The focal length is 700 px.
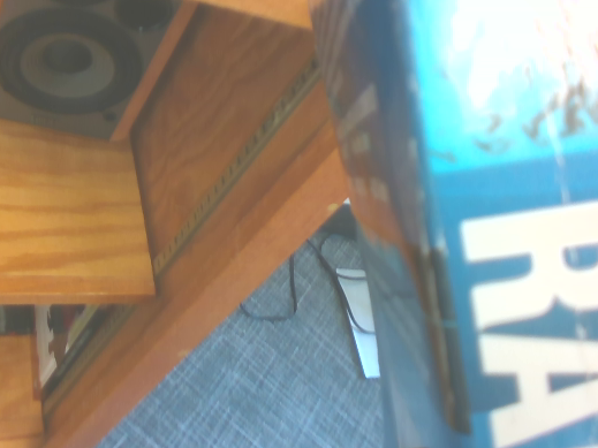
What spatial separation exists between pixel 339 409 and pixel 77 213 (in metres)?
0.78

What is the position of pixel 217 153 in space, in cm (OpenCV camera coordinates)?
(-5.9, -5.1, 49.8)

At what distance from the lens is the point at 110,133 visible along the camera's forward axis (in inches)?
23.34

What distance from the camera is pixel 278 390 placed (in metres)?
1.16

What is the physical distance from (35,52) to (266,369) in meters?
0.78

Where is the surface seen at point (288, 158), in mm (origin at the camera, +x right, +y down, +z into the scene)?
(-6, -40, 428)

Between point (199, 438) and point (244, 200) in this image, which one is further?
point (199, 438)

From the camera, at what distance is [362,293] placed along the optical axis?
1377 millimetres

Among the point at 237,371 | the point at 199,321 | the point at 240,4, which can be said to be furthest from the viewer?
the point at 237,371

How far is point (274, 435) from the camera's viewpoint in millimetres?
1119

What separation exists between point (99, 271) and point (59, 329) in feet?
0.78

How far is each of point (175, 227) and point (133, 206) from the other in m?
0.07

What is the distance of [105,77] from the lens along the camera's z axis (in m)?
0.54

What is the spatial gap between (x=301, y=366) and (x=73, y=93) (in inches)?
30.60

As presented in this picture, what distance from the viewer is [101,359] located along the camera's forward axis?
0.64 metres

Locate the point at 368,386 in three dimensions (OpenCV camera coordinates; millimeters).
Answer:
(124, 293, 1277)

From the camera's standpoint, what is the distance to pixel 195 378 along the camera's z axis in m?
1.09

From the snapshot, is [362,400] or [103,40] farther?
[362,400]

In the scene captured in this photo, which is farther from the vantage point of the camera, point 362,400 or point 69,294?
point 362,400

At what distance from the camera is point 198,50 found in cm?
53.6

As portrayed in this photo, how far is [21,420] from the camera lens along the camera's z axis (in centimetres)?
78.1

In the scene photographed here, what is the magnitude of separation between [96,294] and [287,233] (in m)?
0.18

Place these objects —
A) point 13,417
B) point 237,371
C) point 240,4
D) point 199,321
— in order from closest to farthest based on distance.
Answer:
point 240,4
point 199,321
point 13,417
point 237,371
